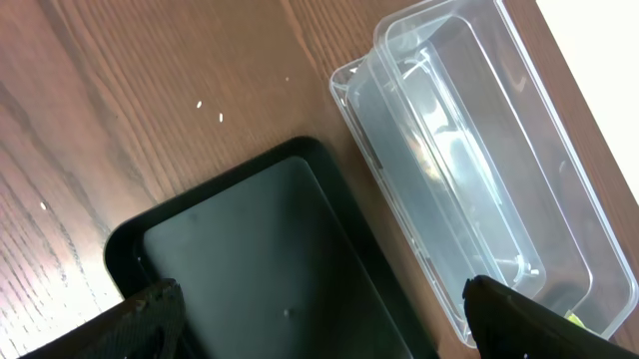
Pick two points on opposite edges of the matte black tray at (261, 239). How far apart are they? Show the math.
True size ≈ 18.9 cm
Edges: (181, 343), (374, 239)
Apparent size = √((374 − 181)² + (343 − 239)²) = 219 px
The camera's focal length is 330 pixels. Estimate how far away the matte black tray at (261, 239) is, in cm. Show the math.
Distance = focal length × true size ÷ apparent size = 330 × 18.9 ÷ 219 = 28.5 cm
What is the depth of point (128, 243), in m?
0.254
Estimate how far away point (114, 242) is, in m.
0.237
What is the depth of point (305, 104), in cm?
32.3
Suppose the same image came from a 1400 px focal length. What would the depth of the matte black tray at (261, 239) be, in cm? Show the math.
Distance = focal length × true size ÷ apparent size = 1400 × 18.9 ÷ 219 = 120.8 cm
